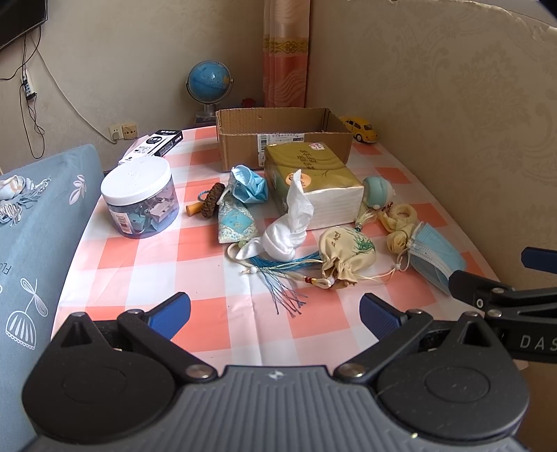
nearer item, the spot at (97, 136) vs the spot at (339, 151) = The spot at (339, 151)
depth of the spot at (484, 262) = 0.280 m
the spot at (331, 288) observed depth = 0.253 m
line length the spot at (339, 151) to the spot at (97, 136) = 1.388 m
the spot at (349, 196) depth value = 0.296 m
the spot at (489, 296)/the spot at (275, 142) closer to camera = The spot at (489, 296)
d(the spot at (484, 262), the spot at (275, 142)) = 0.365 m
